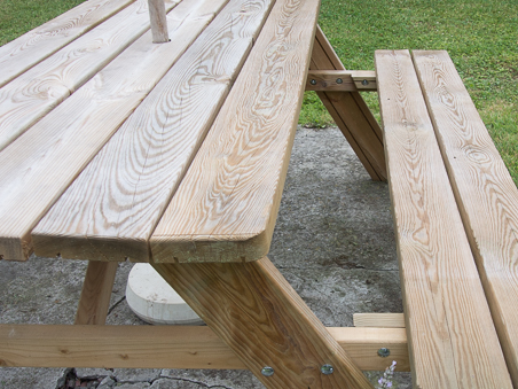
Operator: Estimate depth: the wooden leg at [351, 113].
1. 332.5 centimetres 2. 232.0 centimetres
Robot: 1. 332.5 centimetres
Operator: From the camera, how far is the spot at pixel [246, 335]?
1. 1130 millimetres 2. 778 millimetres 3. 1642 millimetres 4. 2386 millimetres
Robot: 3. 1642 millimetres
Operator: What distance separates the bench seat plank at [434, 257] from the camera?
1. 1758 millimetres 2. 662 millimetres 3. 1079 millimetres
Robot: 1. 1758 millimetres
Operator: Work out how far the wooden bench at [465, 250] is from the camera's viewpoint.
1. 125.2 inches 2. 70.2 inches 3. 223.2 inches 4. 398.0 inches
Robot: 2. 70.2 inches
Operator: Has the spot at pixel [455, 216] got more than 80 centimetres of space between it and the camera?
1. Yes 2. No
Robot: 1. Yes
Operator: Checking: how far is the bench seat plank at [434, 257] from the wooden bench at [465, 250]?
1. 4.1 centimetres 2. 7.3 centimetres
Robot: 2. 7.3 centimetres
